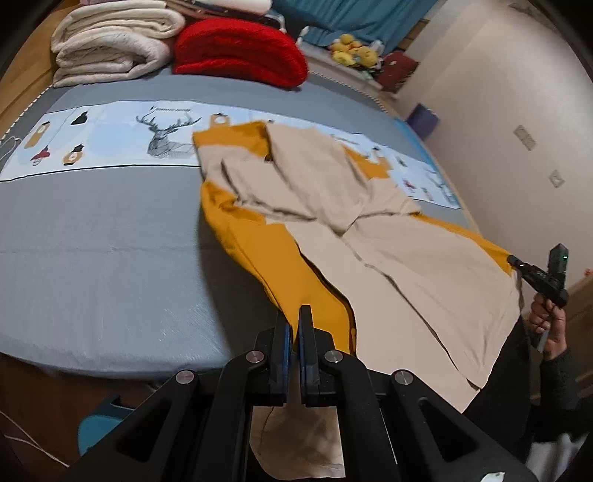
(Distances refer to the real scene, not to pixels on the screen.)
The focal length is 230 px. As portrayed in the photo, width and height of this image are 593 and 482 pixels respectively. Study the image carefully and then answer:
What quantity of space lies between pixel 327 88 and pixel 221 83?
70.7cm

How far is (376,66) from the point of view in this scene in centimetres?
120.9

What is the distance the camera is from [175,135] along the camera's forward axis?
1.452ft

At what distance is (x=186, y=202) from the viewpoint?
0.375m

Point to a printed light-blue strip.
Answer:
[111,137]

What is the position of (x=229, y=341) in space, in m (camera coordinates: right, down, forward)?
(-0.093, 0.128, 0.298)

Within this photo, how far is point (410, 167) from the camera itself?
0.921 m

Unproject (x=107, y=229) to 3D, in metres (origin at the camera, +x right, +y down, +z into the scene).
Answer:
(-0.313, -0.037, 0.284)

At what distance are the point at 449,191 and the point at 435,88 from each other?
100.5cm

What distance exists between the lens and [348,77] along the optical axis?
1212 mm

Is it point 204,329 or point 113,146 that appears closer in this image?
point 204,329

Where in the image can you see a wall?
(519,111)

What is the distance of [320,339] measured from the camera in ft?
0.283

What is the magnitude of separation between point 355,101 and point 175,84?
1057mm

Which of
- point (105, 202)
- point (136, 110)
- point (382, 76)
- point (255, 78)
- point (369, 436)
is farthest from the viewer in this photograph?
point (382, 76)

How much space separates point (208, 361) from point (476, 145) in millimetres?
1799

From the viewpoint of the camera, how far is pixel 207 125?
50.4 centimetres

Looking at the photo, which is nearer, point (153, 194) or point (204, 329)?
point (204, 329)

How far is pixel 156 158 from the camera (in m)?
0.391

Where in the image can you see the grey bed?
[93, 241]

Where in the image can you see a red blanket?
(241, 52)
